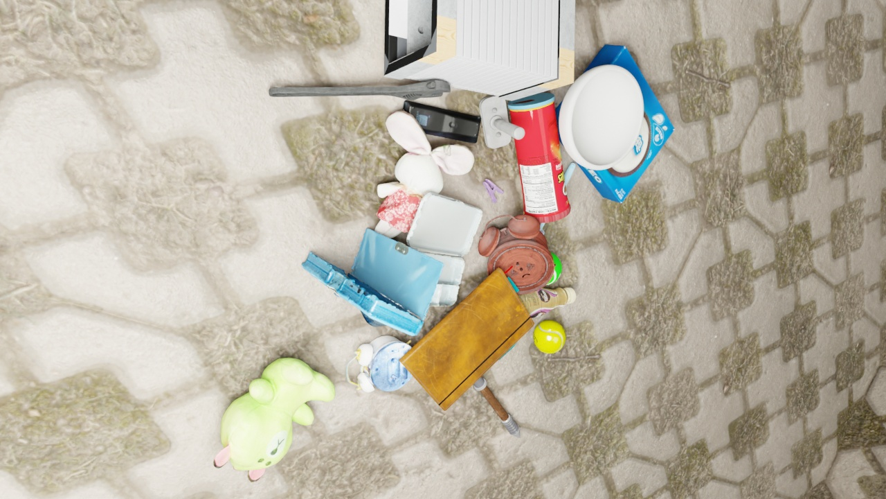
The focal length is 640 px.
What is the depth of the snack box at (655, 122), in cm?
122.1
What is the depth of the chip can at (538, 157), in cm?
112.6
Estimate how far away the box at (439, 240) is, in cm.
104.5
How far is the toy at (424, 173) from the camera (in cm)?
100.5
